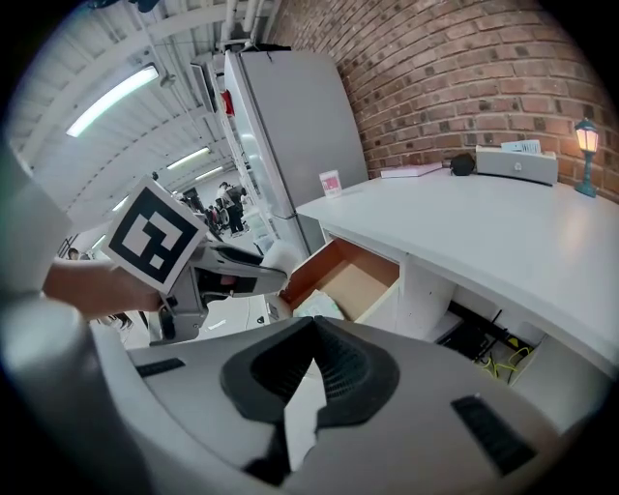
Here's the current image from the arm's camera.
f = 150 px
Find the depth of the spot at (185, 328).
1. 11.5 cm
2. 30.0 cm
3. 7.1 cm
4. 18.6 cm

1.

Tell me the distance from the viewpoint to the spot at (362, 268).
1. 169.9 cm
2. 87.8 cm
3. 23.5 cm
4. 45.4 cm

4.

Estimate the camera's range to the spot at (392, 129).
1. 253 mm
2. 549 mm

2.

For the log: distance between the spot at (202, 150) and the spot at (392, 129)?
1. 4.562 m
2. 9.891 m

1.

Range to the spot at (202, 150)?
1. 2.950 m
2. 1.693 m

1.

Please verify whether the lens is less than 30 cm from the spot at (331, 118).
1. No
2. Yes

1.

